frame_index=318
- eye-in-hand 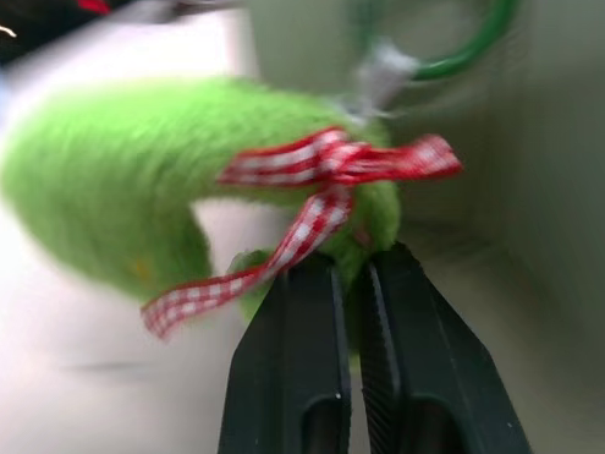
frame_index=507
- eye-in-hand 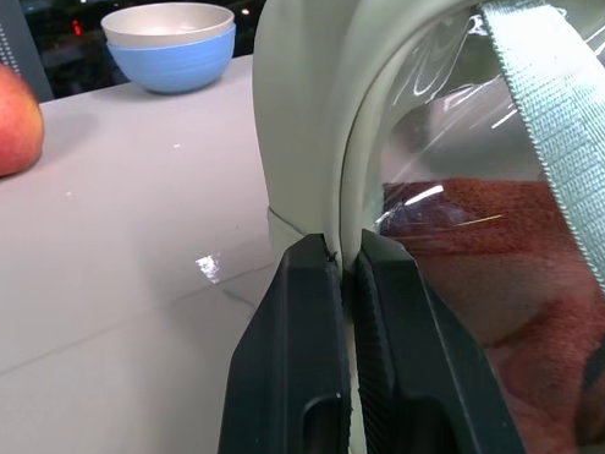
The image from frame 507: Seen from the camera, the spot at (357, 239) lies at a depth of 8.5 centimetres.
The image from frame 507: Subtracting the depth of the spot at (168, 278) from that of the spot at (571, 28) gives -16.2 centimetres.
